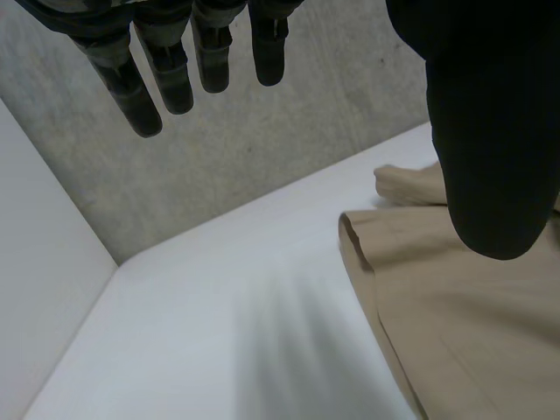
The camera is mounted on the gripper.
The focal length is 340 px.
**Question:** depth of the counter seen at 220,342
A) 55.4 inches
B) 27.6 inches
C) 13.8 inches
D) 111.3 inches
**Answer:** C

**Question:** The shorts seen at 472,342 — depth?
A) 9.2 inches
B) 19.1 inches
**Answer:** A

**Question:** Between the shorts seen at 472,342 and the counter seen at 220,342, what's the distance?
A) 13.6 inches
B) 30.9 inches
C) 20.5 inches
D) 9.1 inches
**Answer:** D

